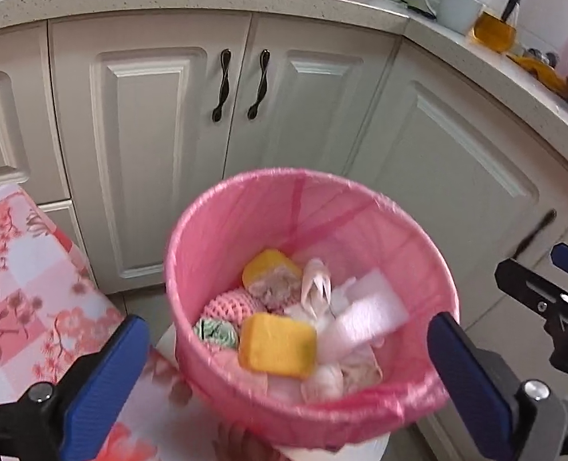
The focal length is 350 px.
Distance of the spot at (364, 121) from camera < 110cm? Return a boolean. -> true
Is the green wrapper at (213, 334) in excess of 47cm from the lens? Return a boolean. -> false
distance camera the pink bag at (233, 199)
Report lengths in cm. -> Somewhere near 32.4cm.
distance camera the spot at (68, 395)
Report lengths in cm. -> 7.1cm.
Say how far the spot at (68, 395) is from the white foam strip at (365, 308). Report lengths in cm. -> roughly 26.6cm
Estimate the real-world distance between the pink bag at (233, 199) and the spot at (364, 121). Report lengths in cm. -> About 49.3cm apart.
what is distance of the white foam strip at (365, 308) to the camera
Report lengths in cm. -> Depth: 30.3cm.
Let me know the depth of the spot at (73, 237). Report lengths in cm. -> It's roughly 61.1cm from the lens.
